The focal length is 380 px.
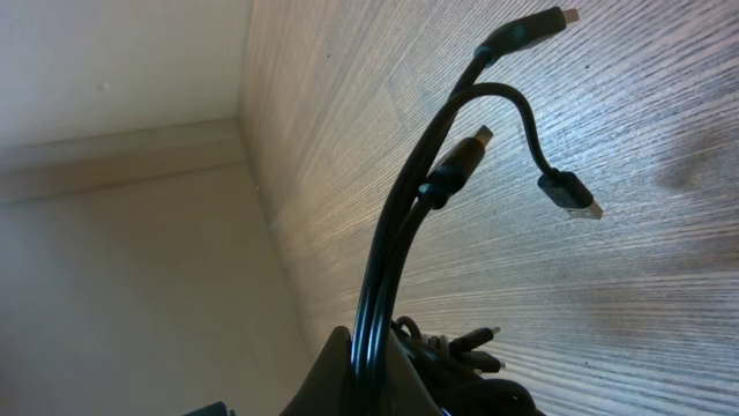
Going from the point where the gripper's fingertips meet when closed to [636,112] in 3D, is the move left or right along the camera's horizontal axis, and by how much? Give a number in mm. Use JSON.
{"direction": "right", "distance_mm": 116}

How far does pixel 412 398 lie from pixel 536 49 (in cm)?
18.9

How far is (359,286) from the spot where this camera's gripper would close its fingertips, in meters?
0.388

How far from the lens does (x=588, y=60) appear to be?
0.170 meters

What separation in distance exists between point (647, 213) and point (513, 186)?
0.072 metres

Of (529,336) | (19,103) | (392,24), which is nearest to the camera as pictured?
(529,336)

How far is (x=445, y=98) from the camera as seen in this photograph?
0.257 meters

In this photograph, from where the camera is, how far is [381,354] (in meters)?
0.073

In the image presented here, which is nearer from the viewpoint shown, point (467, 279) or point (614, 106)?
point (614, 106)

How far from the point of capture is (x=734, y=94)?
131 millimetres

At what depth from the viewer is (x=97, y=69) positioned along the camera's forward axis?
0.595m

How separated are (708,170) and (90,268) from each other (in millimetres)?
887

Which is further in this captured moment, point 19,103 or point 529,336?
point 19,103

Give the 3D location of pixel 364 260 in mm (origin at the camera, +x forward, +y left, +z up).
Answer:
(446, 2, -63)

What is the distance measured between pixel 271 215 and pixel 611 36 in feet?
2.370

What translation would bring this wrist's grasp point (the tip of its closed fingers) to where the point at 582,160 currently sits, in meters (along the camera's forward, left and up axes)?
(0.090, -0.108, 0.058)

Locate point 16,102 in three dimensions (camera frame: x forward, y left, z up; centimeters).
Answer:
(59.9, 56.4, 16.9)

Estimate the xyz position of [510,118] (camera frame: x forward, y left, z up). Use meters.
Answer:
(0.214, -0.083, 0.051)

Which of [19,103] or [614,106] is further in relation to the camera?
[19,103]

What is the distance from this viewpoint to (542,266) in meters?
0.222

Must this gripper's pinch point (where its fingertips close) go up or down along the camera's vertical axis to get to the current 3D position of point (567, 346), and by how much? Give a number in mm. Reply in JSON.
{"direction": "down", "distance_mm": 48}

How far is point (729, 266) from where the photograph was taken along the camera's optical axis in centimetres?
14.4

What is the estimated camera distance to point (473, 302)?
0.943ft

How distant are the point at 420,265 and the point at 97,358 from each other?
68.8cm

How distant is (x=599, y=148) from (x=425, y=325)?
0.239 meters

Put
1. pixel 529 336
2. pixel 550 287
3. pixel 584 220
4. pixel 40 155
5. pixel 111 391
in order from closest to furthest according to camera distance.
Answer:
pixel 584 220, pixel 550 287, pixel 529 336, pixel 111 391, pixel 40 155

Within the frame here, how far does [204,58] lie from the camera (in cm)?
66.0
